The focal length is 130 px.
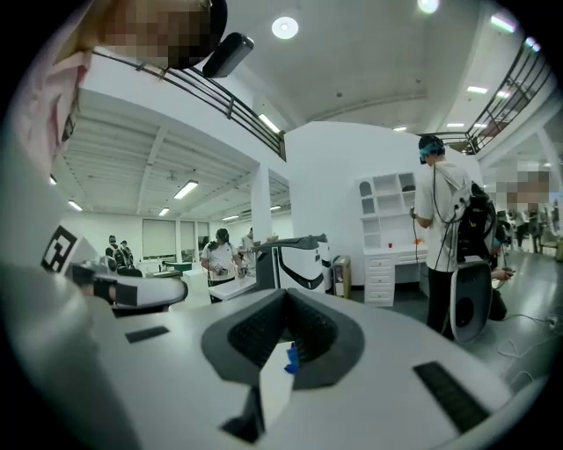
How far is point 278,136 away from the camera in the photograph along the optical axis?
305.7 centimetres

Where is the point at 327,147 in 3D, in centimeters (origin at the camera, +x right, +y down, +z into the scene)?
(82.4, -154.4, 239.7)

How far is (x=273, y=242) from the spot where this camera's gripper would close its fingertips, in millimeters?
1253

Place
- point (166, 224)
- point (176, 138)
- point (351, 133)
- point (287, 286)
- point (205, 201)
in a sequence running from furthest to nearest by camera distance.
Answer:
point (166, 224) > point (205, 201) > point (351, 133) > point (176, 138) > point (287, 286)

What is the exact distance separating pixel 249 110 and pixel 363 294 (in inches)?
155.49

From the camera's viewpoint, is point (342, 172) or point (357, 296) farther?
point (342, 172)

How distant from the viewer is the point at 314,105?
4.177 meters

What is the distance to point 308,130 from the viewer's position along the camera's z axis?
2.638 meters

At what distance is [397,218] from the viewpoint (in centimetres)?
167.1

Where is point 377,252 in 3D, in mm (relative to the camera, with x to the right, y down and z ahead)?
(1188, 381, 1513)

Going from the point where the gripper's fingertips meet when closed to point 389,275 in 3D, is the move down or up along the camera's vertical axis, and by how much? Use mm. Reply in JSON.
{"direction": "down", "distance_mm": 602}

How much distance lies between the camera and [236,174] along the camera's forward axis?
279.3 centimetres

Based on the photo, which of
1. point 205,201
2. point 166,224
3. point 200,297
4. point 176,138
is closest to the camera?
point 176,138

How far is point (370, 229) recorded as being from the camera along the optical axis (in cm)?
182.3

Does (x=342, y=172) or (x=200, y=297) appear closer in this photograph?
(x=342, y=172)

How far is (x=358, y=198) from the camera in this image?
1.916m

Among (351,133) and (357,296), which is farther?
(351,133)

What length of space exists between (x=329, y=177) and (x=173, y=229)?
6.299 m

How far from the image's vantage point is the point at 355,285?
2027mm

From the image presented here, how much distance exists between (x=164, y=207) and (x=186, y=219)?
6.132ft

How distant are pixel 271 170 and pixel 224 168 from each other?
0.996 metres

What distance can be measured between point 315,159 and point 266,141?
1.140 metres

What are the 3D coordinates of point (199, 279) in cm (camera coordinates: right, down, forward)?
(-233.6, 150.7, 300.2)

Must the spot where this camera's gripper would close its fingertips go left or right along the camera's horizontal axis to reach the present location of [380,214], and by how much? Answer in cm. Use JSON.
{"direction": "right", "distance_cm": 139.9}

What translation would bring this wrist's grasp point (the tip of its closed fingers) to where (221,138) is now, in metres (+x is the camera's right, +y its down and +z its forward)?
(-0.832, -1.145, 1.316)

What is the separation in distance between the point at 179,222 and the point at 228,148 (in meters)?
5.219

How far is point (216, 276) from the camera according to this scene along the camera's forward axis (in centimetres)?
175.2
